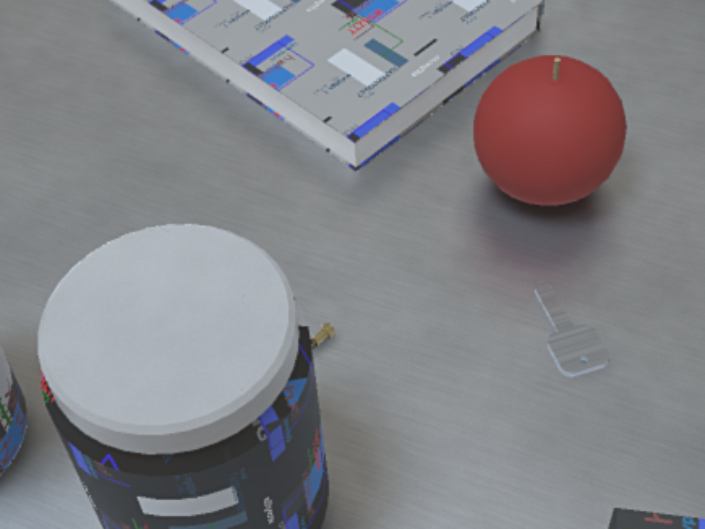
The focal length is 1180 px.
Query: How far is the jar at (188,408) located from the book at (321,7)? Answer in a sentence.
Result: The direct distance between the jar at (188,408) and the book at (321,7) works out to 31.7 cm.
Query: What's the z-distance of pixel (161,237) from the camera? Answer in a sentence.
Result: From the viewpoint of this photo, pixel (161,237) is 38.1 cm away.
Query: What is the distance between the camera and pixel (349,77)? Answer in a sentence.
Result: The distance between the lens and pixel (349,77) is 57.0 cm.
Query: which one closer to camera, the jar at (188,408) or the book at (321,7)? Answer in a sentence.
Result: Comparing the jar at (188,408) with the book at (321,7), the nearer to the camera is the jar.
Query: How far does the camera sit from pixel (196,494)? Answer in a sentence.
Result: The range from the camera to pixel (196,494) is 35.9 cm.
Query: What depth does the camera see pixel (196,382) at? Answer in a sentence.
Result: From where the picture was taken, pixel (196,382) is about 34.5 cm away.
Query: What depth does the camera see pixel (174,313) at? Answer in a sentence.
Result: The z-distance from the camera to pixel (174,313) is 36.1 cm.
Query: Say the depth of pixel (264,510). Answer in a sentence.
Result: Measured from the camera, pixel (264,510) is 38.4 cm away.
